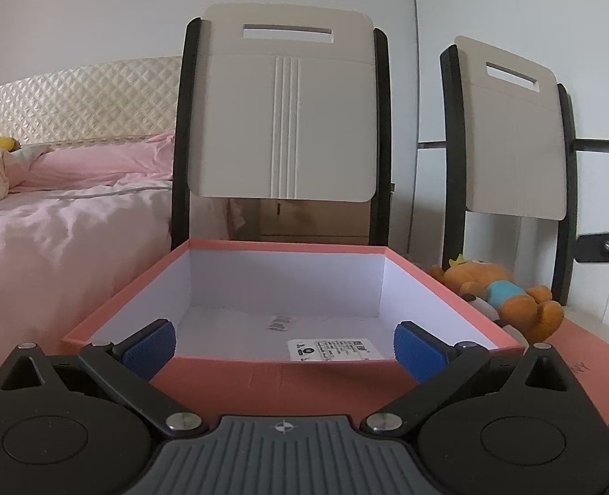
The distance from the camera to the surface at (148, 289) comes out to 0.318 m.
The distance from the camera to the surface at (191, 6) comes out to 1.152 m.
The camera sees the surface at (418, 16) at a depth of 1.268 m.
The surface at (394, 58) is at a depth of 1.328 m.
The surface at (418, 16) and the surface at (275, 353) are 1.600 m apart.
